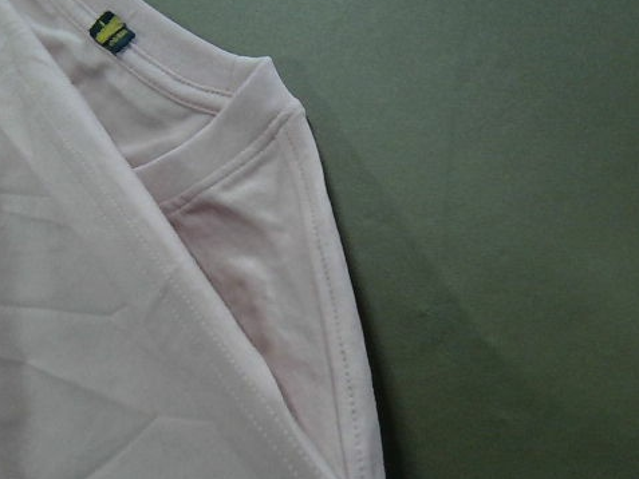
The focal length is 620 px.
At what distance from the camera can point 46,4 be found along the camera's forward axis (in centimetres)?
24.9

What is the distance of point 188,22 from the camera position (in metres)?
0.23

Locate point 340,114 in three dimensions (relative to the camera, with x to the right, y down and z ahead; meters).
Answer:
(0.007, -0.043, 0.217)

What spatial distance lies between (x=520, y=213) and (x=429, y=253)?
0.03 meters

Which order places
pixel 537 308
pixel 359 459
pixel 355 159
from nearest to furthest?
pixel 359 459
pixel 537 308
pixel 355 159

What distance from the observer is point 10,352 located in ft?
0.76

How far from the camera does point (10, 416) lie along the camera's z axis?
22.9 cm

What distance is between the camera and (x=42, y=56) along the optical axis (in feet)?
0.81

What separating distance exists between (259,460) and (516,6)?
0.17 metres

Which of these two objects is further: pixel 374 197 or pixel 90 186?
pixel 90 186

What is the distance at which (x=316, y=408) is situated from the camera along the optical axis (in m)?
0.19

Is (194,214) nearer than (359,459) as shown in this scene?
No

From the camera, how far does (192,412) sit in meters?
0.21

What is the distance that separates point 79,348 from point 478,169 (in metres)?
0.16

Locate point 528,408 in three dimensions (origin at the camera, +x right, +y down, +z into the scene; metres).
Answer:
(0.064, 0.052, 0.190)

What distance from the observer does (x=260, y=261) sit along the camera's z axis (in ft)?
0.71

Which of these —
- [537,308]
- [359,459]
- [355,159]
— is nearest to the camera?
[359,459]

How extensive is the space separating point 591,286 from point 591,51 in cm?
7.5

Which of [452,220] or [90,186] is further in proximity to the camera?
[90,186]

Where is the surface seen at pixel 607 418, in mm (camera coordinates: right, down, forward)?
(86, 54, 184)

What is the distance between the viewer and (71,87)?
0.24m

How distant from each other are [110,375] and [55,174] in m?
0.08

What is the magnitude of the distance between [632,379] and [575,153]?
71 mm
